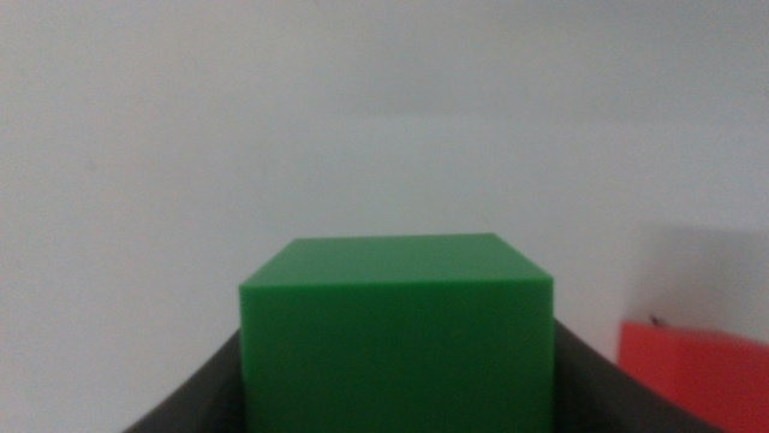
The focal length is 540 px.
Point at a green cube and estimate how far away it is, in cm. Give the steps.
Position in the image: (397, 330)
Edges: (242, 333), (553, 333)
Size in the image = 553 − 242 = 311 px
Physical size ≈ 5.4 cm
Distance = focal length × physical size ÷ size in the image = 540 × 5.4 ÷ 311 = 9.4 cm
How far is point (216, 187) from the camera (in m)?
0.243
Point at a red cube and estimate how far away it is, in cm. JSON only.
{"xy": [703, 367], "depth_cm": 17.7}
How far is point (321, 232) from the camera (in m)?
0.242
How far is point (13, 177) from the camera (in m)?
0.243
